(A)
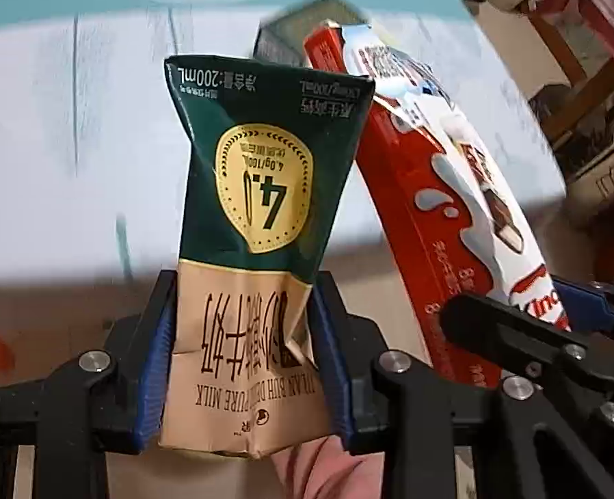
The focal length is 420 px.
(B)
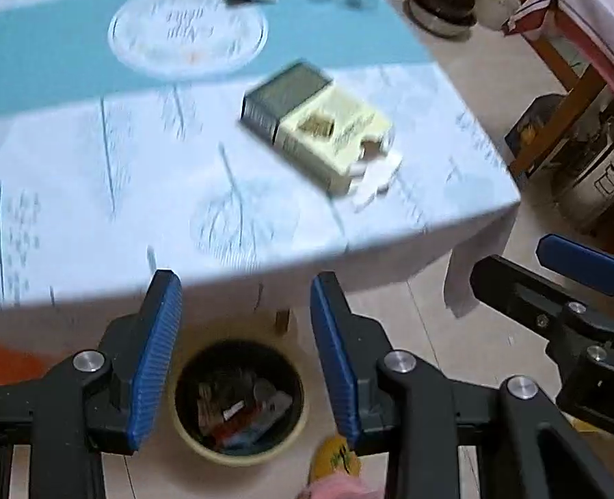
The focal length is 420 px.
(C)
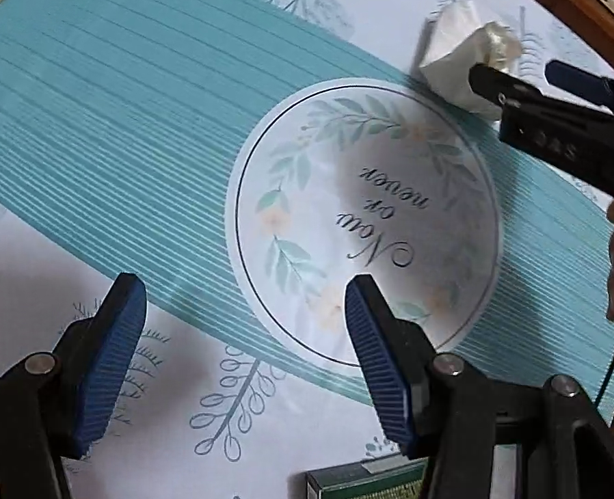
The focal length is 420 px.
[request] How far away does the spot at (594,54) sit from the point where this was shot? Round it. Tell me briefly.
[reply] Approximately 39 centimetres.
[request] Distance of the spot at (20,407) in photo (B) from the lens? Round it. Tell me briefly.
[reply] Estimated at 6 centimetres.
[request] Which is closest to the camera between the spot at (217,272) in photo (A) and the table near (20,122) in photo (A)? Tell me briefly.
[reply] The nearer one is the spot at (217,272) in photo (A).
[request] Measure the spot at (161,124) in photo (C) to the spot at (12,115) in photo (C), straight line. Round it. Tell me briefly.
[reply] About 11 centimetres, straight-line.
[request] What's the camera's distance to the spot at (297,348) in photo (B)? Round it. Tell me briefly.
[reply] I'd estimate 100 centimetres.
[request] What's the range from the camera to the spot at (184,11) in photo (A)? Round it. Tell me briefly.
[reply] That's 30 centimetres.
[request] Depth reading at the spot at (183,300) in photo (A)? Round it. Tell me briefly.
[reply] The spot at (183,300) in photo (A) sits about 10 centimetres away.
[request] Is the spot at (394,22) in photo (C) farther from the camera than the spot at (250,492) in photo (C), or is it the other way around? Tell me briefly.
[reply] The spot at (394,22) in photo (C) is farther.
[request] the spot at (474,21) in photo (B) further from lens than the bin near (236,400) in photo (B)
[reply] yep
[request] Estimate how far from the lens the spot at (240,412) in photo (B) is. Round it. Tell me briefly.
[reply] Estimated at 84 centimetres.
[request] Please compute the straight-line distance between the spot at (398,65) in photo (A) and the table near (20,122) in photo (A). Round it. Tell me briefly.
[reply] Around 24 centimetres, point to point.
